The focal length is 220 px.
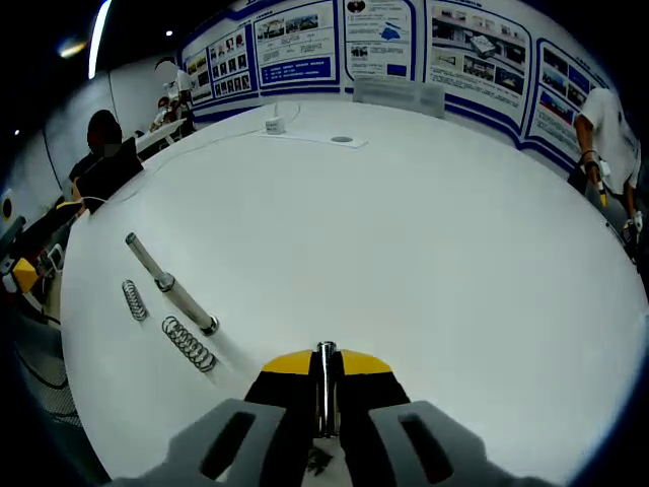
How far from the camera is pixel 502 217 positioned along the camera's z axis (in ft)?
0.694

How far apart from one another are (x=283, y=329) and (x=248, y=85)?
3270 millimetres

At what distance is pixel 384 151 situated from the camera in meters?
0.335

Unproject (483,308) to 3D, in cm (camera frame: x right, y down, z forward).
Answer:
(12.3, 4.6, 13.3)

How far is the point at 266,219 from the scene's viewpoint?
213 mm

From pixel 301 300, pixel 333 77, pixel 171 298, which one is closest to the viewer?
pixel 171 298

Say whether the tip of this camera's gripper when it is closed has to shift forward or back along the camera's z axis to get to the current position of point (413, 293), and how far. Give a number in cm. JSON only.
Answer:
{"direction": "forward", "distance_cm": 2.3}

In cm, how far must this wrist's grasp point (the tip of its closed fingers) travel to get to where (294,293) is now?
5.0

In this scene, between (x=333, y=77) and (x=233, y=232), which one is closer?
(x=233, y=232)

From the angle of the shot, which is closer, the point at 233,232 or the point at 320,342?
the point at 320,342

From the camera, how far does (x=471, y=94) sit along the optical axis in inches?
44.14

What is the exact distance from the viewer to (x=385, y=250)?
17.9 cm

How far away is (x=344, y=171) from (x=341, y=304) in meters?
0.198

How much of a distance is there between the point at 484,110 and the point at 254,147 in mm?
1937

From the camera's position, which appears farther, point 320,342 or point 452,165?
point 452,165

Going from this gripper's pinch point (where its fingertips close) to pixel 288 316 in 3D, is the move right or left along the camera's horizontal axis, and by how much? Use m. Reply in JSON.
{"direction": "left", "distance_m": 0.031}

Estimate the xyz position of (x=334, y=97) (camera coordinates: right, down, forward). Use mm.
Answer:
(62, -1634, 1850)

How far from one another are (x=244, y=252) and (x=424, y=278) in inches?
6.09

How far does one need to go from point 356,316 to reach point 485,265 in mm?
134

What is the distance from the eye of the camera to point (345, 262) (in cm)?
17.1

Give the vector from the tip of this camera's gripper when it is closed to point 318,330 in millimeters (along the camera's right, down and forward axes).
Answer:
(-10, -10, 7)

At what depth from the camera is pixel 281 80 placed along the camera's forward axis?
6.314 feet

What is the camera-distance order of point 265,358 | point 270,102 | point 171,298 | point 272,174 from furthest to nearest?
point 270,102, point 272,174, point 265,358, point 171,298

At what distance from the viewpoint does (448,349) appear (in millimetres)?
116

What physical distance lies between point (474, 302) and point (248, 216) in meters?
0.231

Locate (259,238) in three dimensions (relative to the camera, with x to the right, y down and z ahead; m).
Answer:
(-0.065, -0.012, 0.194)

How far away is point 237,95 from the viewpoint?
2363mm
